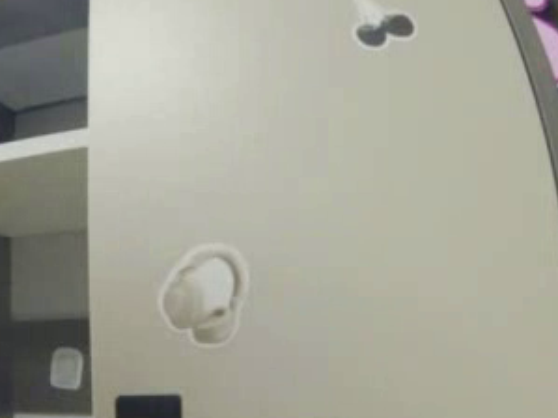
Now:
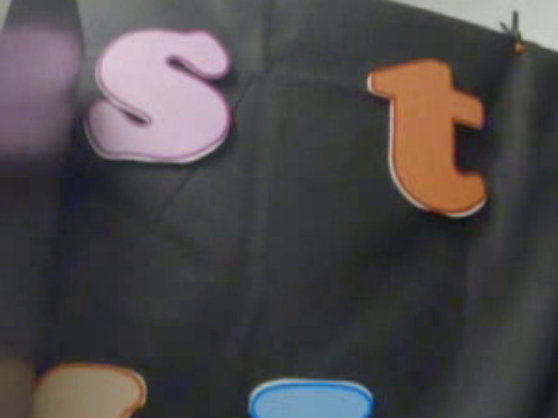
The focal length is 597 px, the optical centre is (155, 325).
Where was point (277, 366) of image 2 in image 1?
out of view
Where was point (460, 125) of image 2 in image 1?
out of view
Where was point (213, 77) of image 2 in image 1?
[537, 9]
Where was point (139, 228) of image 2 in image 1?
hidden
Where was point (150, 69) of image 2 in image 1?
hidden
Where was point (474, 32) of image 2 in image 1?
out of view
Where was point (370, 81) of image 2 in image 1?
out of view
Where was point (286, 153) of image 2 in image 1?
out of view
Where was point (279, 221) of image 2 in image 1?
out of view
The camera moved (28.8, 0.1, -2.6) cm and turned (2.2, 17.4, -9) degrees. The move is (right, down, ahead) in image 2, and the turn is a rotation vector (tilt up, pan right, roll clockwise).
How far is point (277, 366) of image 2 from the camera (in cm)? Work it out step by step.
Same point in image 1: out of view, so can't triangulate
Depth by eye ≈ 71.2 cm
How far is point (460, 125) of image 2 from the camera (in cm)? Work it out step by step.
Same point in image 1: out of view, so can't triangulate
Depth by eye ≈ 74.0 cm
